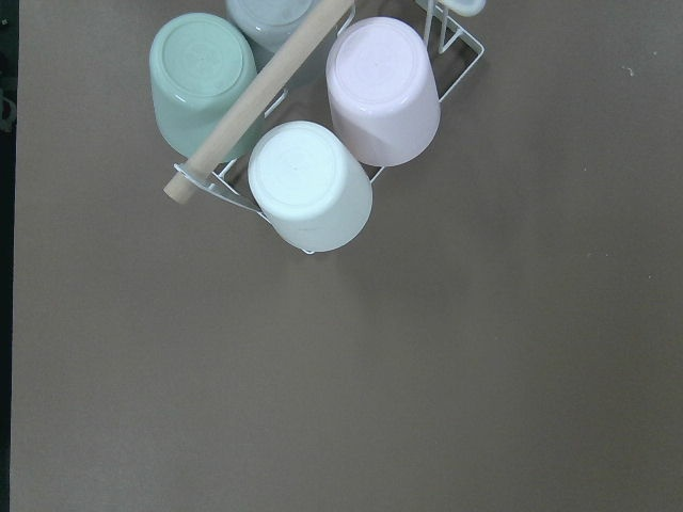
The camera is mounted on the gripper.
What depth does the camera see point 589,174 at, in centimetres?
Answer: 42.7 centimeters
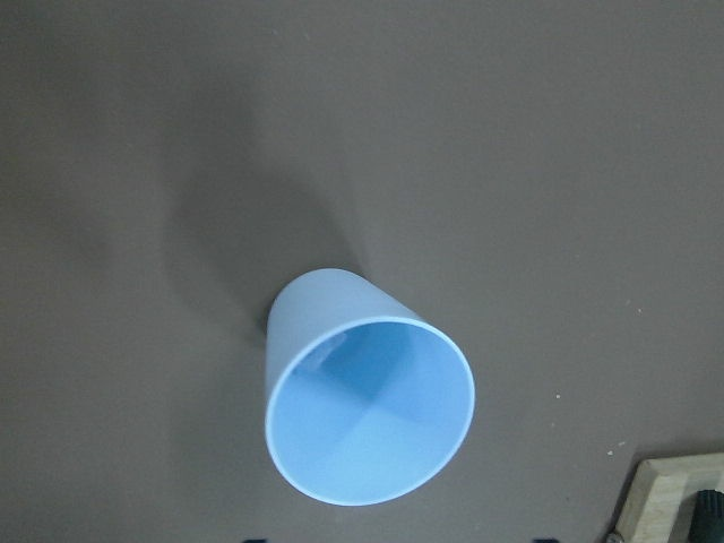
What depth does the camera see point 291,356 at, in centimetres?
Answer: 17.3 centimeters
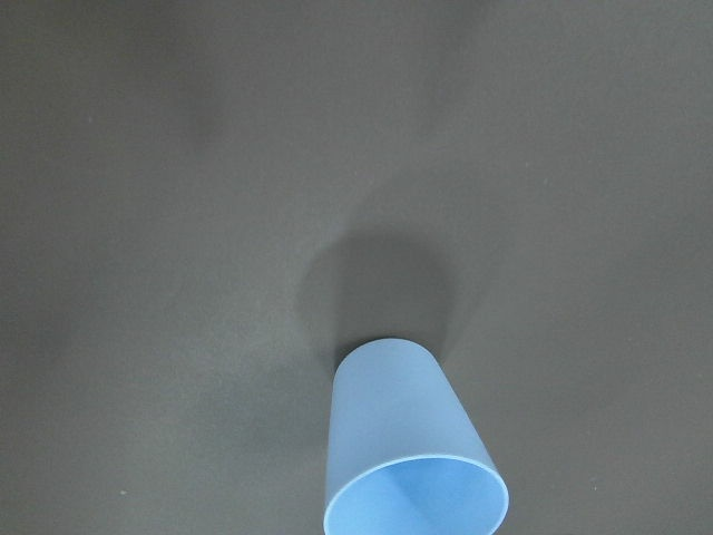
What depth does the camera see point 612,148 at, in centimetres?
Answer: 22.6 centimeters
